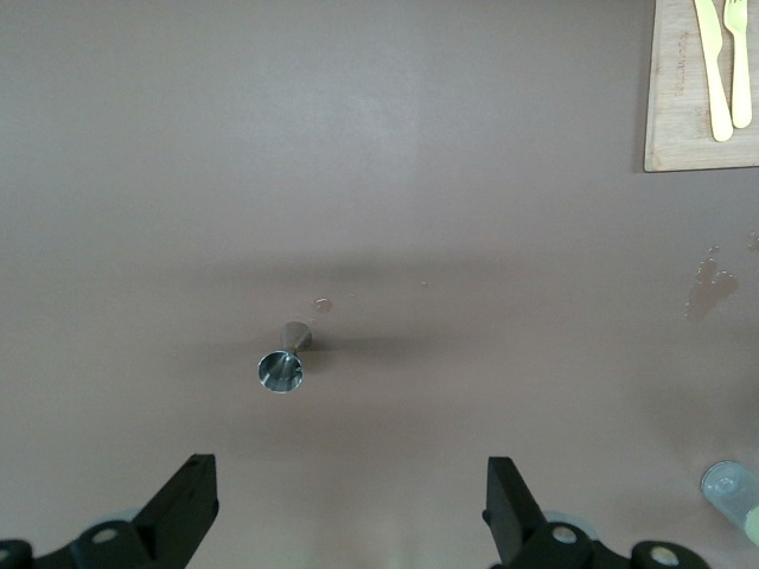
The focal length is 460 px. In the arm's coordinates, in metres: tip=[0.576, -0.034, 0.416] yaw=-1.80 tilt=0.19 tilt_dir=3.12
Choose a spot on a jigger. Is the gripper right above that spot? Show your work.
Jigger: at (281, 363)
Spot straight below the gripper: (360, 248)
Offset right in the image ≈ -0.088 m
Offset up in the image ≈ -0.104 m
Image right, in the arm's axes = (cos(yaw), sin(yaw)) = (cos(-1.80), sin(-1.80)) = (-0.227, -0.974)
Image up, in the arm's axes = (-sin(yaw), cos(yaw)) = (0.974, -0.227)
Move = offset right × image right + offset up × image up = -0.088 × (-0.227, -0.974) + (-0.104) × (0.974, -0.227) = (-0.081, 0.109) m
Goal = tip + move = (0.576, -0.034) + (-0.081, 0.109) = (0.495, 0.075) m
Length of the move = √((-0.081)² + 0.109²) = 0.136 m
Lined up (within 0.02 m)? 0.136 ≥ 0.02, so no
